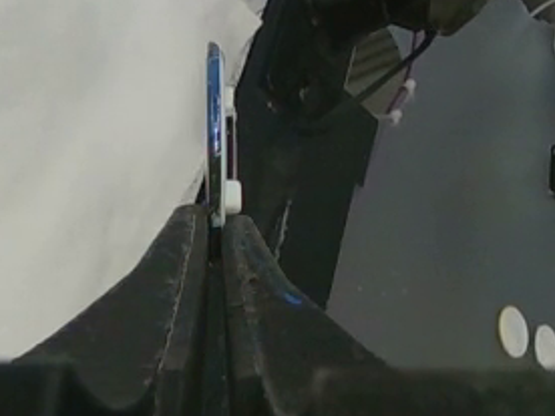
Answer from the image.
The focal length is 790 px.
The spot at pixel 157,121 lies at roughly 47 centimetres from the camera.
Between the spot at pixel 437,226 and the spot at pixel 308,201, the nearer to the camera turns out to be the spot at pixel 308,201.
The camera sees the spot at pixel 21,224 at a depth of 40 centimetres.
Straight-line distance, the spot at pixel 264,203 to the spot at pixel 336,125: 10 centimetres.
